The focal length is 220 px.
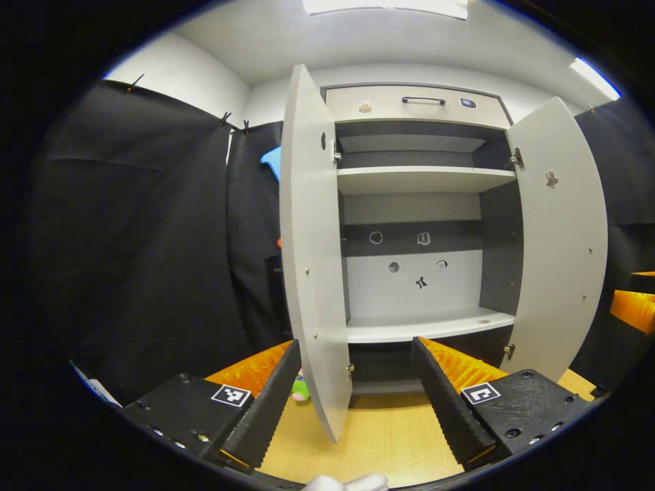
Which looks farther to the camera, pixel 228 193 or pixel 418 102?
pixel 228 193

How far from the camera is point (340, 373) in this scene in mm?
365

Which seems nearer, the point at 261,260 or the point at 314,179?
the point at 314,179

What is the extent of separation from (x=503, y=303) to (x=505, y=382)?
59.6 cm

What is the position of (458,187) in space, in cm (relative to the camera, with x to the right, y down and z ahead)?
(38.2, -20.1, 54.0)

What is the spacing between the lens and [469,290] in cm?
63.7

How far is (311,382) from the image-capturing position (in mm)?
223

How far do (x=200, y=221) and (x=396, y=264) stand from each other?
74.9 cm

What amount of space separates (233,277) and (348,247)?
54.7cm

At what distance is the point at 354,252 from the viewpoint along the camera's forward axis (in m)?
0.707

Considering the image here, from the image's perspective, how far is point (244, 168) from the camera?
89.7 centimetres

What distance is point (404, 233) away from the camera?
67.4 centimetres

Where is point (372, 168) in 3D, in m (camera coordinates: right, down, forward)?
(0.090, -0.185, 0.428)

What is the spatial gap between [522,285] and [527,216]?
19.0 centimetres

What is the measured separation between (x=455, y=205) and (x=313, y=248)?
0.592 metres

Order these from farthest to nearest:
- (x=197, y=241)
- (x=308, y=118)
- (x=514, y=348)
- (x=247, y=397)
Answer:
(x=197, y=241) > (x=514, y=348) > (x=308, y=118) > (x=247, y=397)

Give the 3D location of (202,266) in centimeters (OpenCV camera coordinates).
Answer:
(-49.0, 9.0, 75.1)

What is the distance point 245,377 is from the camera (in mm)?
94

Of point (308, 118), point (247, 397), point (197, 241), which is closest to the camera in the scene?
point (247, 397)

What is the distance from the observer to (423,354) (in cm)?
11.4

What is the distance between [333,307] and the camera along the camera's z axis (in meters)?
0.364

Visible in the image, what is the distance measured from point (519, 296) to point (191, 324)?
1042 millimetres

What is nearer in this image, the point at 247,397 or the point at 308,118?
the point at 247,397
